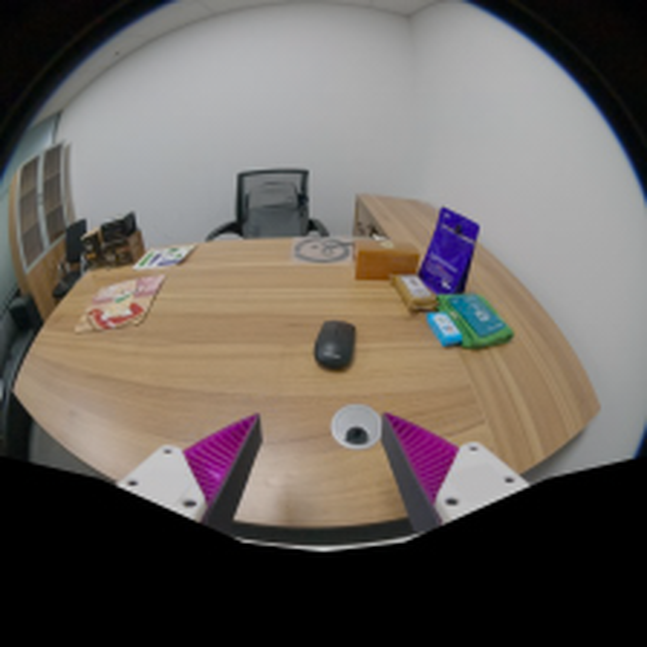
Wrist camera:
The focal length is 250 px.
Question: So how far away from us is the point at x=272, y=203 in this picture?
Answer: 121.3 cm.

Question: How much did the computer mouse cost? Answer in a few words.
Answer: Can't tell from the photo.

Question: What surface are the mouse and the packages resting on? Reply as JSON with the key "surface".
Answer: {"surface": "wooden desk"}

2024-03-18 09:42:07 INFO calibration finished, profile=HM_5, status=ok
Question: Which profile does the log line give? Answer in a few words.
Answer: HM_5

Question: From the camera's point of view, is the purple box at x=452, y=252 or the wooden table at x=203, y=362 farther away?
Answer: The purple box.

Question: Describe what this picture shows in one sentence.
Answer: A gripper with two magenta-sided fingers reaches over a wooden desk holding a dark computer mouse, a small white round container, some colourful packages and flat printed items, with a chair behind it.

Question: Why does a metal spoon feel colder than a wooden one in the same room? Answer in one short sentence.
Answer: Metal conducts heat away from your hand faster than wood does.

